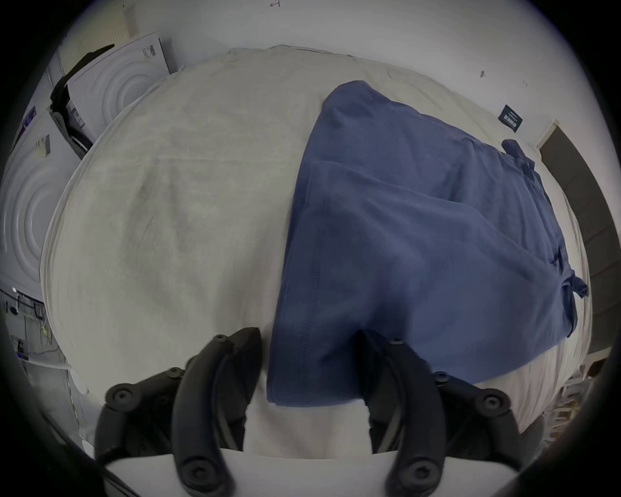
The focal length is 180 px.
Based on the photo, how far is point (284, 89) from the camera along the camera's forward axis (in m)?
0.22

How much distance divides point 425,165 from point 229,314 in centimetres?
27.4

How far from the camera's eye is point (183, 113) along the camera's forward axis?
0.20 m

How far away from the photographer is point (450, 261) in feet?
0.52

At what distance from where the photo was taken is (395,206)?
0.17m

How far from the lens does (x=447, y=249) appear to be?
162 mm

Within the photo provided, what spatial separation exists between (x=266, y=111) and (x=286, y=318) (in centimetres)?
23.6

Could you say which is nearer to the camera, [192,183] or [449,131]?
[192,183]

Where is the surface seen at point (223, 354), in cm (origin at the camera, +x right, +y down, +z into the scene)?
(-4.8, 5.7, 8.4)

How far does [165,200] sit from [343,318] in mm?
192

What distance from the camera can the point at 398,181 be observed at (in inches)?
7.36

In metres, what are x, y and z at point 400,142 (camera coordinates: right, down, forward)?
(0.123, -0.146, 0.206)

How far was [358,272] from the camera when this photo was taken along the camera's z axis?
0.15 m

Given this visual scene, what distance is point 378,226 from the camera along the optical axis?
0.16 meters

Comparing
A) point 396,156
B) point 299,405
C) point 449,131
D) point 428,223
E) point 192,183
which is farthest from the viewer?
point 449,131

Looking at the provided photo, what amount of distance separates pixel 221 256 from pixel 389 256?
0.13 metres

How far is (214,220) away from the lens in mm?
130

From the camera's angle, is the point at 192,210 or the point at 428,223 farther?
the point at 428,223

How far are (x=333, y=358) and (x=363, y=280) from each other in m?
0.07

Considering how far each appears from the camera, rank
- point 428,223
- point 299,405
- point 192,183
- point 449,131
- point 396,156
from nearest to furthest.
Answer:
point 299,405 < point 192,183 < point 428,223 < point 396,156 < point 449,131

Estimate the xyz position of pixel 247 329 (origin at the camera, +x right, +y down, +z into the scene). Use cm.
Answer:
(-4.1, 5.2, 10.7)

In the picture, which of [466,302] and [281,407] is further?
[466,302]

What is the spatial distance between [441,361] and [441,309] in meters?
0.05
